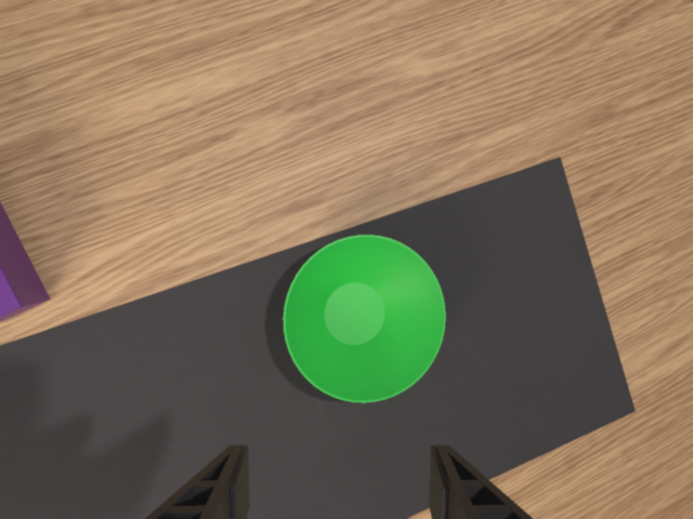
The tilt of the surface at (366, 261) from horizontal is 45°.
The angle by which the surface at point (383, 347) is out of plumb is 46°.
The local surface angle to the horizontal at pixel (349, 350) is 43°.
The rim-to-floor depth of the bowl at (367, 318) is 37 mm.
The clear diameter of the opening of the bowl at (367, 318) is 122 mm.
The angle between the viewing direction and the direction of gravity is 13°.
